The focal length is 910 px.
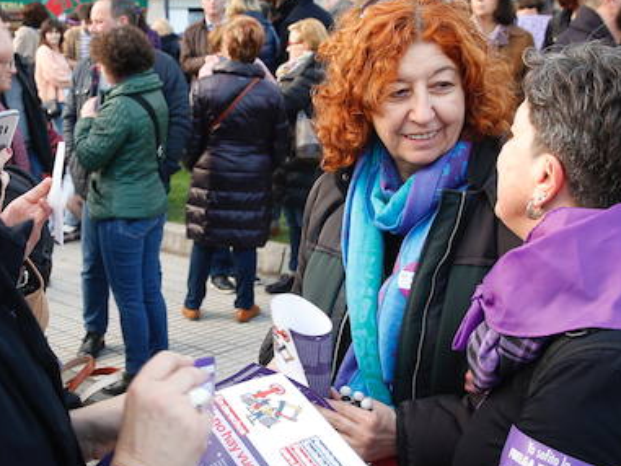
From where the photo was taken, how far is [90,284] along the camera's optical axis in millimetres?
6096

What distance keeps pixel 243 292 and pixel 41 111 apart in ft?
6.64

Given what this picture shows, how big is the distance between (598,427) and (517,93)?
1.66 metres

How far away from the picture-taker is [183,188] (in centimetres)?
1125

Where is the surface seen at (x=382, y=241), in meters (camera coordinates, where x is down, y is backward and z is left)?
(0.02, -2.25, -0.17)

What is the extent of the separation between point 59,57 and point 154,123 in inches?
151

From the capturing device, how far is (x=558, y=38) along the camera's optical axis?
6103mm

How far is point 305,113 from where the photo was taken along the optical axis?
7439 mm

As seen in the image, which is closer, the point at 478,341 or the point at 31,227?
the point at 478,341

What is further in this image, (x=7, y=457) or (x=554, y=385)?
(x=554, y=385)

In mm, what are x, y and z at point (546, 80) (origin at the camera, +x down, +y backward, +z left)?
(-277, -1713, -423)

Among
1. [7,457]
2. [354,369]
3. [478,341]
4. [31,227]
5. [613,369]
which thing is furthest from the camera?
[31,227]

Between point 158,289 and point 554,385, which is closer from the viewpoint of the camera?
point 554,385

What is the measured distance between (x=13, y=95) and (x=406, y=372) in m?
4.41

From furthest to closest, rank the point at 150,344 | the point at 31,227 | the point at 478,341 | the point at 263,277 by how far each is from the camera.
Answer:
the point at 263,277 → the point at 150,344 → the point at 31,227 → the point at 478,341

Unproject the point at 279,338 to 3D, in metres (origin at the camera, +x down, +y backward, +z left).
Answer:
(0.21, -1.79, 0.06)

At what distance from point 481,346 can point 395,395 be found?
18.7 inches

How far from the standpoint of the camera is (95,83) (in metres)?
7.72

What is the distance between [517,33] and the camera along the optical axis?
6.47 metres

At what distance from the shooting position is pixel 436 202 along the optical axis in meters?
2.17

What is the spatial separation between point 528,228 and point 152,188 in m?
4.05

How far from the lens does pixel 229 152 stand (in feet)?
21.5

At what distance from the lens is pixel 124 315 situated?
5665mm
